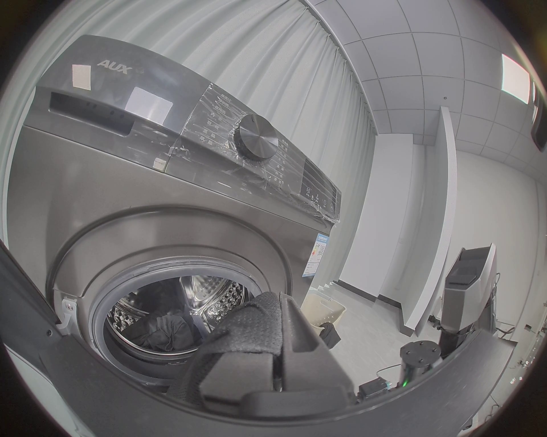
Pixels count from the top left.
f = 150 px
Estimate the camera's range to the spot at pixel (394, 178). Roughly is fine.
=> approx. 6 feet
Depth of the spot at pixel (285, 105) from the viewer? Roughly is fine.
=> approx. 3 feet
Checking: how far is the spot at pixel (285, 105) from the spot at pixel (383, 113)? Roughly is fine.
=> approx. 7 feet
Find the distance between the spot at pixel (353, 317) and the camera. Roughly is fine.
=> approx. 4 feet
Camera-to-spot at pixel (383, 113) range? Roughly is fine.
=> approx. 6 feet
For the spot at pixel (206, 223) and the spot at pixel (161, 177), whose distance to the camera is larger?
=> the spot at pixel (206, 223)
